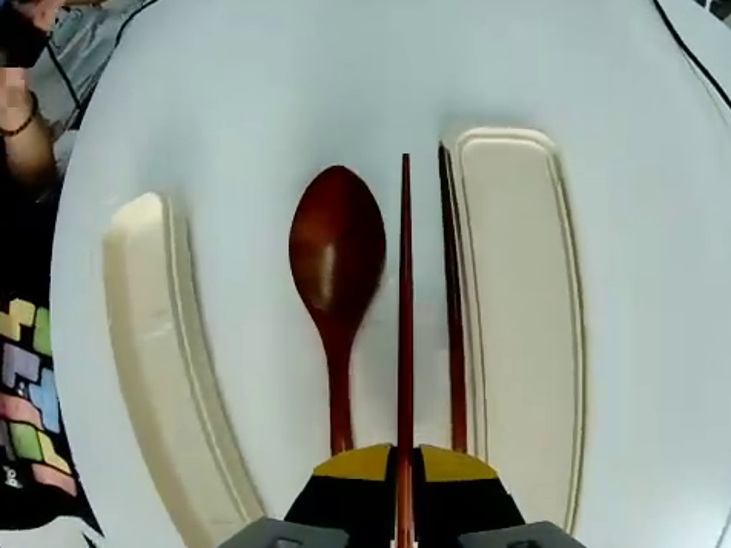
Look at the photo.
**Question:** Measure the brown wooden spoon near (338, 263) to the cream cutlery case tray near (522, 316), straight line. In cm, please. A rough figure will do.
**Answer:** about 8 cm

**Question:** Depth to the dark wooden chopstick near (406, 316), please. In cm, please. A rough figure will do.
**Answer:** about 13 cm

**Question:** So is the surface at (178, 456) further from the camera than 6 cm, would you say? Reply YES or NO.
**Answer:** YES

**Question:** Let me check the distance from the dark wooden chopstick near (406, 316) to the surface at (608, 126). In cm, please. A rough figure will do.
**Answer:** about 16 cm

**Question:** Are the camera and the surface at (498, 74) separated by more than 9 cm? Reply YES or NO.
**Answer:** YES

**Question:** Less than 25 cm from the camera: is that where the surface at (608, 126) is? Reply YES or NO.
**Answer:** YES

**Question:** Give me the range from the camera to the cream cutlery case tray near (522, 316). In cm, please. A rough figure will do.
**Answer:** about 12 cm

